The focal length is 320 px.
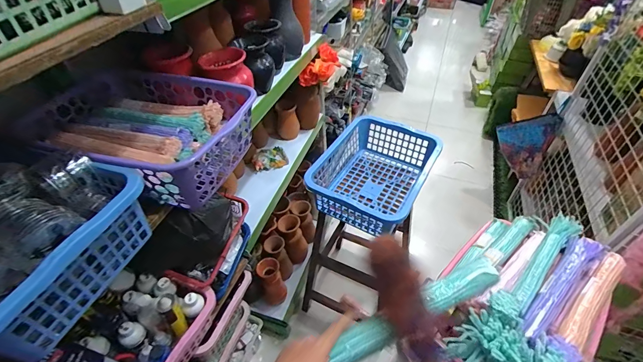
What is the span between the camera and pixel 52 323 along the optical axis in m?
0.461

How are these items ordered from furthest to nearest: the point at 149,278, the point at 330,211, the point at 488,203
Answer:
1. the point at 488,203
2. the point at 330,211
3. the point at 149,278

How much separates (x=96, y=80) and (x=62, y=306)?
1.821 feet

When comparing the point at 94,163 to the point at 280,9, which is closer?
the point at 94,163

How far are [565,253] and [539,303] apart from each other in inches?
6.89

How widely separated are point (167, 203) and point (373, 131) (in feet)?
2.516

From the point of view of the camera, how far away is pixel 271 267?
52.93 inches

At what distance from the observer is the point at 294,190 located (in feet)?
5.805

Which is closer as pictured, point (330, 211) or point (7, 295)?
point (7, 295)

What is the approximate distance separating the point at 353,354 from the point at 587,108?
4.900ft

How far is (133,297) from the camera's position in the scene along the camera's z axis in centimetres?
80.6

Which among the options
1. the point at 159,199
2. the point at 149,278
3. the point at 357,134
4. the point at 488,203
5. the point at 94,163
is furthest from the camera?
the point at 488,203

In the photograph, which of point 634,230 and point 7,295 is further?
point 634,230

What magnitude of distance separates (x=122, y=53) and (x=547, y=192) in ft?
5.794

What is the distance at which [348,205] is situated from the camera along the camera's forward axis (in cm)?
88.5

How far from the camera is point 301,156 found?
1.477m

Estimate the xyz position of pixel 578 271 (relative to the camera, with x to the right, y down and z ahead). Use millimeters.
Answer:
(575, 202, 718)

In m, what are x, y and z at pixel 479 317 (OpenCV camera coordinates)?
(0.298, 0.257, 0.604)

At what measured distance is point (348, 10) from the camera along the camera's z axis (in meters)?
1.930

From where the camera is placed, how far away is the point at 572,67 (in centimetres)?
173.5

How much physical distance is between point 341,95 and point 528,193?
1.221m

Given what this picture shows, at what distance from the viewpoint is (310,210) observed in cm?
161.9

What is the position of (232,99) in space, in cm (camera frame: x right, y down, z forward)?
(-22.1, -20.4, 80.2)
